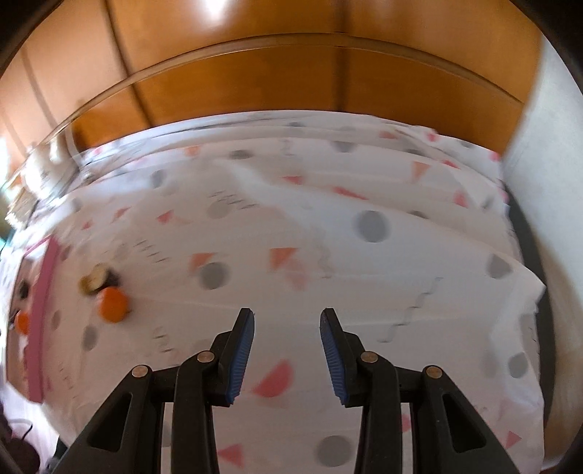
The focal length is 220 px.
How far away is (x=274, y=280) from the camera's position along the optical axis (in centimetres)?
20.1

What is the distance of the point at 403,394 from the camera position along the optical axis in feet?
0.203

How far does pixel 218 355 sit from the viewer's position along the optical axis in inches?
3.10

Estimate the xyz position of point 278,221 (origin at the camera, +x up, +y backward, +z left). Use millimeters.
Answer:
(35, -234, 9)

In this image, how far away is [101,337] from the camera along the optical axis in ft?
0.573

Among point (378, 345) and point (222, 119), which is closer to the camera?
point (378, 345)

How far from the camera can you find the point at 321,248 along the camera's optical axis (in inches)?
8.42

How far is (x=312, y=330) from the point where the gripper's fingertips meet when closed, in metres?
0.057

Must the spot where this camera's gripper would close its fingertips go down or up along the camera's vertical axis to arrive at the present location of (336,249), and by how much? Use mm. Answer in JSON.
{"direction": "up", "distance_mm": 41}

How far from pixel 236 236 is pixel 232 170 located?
0.095 meters

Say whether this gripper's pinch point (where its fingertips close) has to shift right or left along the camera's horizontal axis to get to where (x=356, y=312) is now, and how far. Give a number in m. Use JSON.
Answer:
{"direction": "right", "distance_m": 0.058}

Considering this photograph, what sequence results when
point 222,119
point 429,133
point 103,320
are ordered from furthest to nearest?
1. point 222,119
2. point 429,133
3. point 103,320

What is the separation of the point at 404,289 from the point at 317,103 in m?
0.307

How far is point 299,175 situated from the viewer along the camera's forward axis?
0.250 meters

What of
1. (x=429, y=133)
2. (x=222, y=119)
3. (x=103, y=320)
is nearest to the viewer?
(x=103, y=320)

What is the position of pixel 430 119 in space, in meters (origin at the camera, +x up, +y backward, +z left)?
(0.231, -0.275, -0.246)

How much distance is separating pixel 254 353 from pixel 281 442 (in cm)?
8.0

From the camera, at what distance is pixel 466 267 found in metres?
0.152

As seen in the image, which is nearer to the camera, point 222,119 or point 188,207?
point 188,207

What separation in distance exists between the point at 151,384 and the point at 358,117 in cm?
39.4

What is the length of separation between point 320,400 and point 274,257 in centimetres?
13.4

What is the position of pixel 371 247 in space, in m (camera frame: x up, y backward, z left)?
(0.006, -0.196, -0.078)

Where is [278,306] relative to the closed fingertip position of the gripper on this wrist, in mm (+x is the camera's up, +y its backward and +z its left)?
(-8, -60, 8)

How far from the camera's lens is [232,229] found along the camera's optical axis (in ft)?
0.769

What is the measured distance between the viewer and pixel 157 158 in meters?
0.277

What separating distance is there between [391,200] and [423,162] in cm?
7.8

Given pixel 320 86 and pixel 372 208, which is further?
pixel 320 86
